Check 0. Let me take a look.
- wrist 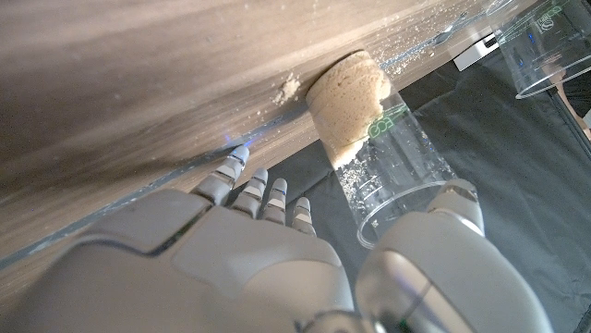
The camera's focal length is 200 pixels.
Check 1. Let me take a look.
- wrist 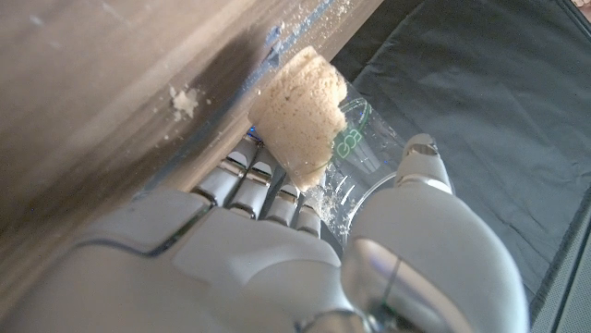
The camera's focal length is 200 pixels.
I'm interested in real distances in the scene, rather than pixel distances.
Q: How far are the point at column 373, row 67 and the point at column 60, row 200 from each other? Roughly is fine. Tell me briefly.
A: Straight line: 606 mm.
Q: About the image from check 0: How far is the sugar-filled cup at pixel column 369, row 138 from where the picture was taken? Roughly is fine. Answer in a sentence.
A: It's about 149 mm away.
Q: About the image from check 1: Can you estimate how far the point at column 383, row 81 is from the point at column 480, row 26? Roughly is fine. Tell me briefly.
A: Best guess: 397 mm.
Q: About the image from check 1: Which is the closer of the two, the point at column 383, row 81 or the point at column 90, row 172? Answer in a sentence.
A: That would be the point at column 90, row 172.
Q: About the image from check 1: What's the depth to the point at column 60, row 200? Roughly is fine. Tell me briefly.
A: About 93 mm from the camera.
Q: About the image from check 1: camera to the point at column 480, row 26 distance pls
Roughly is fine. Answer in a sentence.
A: It's roughly 633 mm from the lens.
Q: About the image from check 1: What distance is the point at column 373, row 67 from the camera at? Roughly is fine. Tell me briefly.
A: Roughly 543 mm.
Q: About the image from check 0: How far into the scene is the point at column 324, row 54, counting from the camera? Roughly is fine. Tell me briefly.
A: 129 mm, roughly.
